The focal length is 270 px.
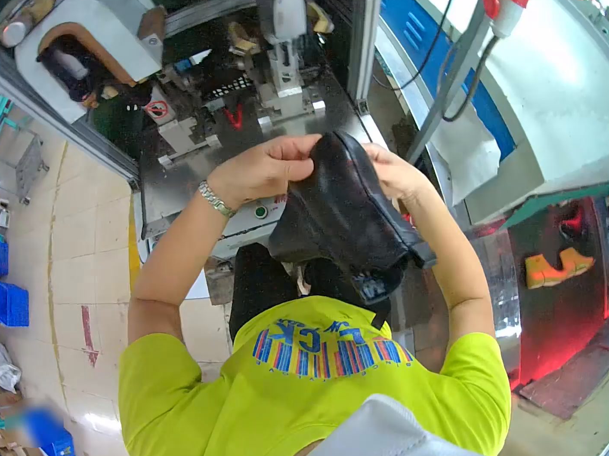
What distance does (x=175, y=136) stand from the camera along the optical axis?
575mm

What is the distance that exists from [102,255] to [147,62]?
1849mm

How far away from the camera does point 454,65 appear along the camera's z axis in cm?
52.7

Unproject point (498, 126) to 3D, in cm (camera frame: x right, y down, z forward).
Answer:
(47.7, -24.2, 48.0)

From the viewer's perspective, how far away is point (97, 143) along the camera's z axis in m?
0.491

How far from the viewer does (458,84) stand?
49.9cm

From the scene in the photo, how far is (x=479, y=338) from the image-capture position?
277mm

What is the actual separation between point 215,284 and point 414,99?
1257 mm

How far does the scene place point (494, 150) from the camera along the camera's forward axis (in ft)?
1.624

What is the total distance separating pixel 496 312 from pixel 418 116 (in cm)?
70.8

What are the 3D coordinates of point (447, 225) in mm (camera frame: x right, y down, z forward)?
(206, -4, 342)

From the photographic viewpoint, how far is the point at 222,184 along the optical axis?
11.29 inches

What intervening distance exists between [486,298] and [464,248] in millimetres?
90

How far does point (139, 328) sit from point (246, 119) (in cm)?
57.6

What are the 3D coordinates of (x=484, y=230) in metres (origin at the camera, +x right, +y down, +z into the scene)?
(0.571, 0.007, 0.699)

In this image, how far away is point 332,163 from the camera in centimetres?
24.0

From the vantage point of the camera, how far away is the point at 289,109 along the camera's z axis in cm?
61.5
